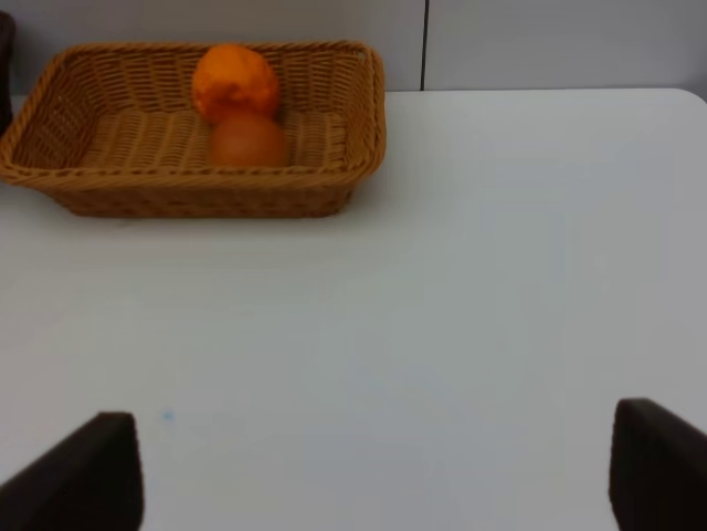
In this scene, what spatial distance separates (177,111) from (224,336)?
27.9cm

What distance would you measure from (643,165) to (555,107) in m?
0.11

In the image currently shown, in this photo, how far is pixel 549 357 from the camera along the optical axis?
453 millimetres

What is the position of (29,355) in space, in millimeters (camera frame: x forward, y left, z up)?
(464, 222, -59)

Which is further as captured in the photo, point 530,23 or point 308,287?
point 530,23

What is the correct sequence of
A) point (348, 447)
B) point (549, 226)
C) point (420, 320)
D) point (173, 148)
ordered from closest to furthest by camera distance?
point (348, 447) < point (420, 320) < point (549, 226) < point (173, 148)

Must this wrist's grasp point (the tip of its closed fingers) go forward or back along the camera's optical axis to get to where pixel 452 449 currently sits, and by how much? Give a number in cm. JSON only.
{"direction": "forward", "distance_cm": 28.8}

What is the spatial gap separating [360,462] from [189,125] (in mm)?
377

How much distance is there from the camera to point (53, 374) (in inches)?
17.83

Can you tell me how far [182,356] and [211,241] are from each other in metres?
0.11

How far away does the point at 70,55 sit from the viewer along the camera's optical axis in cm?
60.7

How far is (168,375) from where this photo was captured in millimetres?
450

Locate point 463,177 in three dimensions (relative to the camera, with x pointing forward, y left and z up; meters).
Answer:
(0.586, -0.098, 0.081)

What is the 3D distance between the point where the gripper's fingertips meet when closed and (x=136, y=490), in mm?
43

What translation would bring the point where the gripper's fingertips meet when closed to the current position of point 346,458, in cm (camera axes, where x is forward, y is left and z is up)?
(28.6, 0.8, -8.4)

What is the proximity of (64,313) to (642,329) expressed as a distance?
412 millimetres

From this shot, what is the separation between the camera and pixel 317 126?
625 mm

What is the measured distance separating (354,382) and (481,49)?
37.4 cm

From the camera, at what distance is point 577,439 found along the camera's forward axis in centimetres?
41.2

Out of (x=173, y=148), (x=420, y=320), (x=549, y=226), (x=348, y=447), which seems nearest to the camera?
(x=348, y=447)

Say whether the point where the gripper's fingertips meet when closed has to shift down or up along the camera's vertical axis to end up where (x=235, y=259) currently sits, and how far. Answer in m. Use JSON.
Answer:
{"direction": "up", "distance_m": 0.039}

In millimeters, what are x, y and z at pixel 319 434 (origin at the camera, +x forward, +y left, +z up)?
(417, 20, -102)

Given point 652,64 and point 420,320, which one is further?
point 652,64

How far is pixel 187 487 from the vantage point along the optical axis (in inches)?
15.59

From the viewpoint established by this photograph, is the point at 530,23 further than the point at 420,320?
Yes

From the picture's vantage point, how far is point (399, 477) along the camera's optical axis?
1.301ft

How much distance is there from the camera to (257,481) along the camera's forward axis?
39.7 centimetres
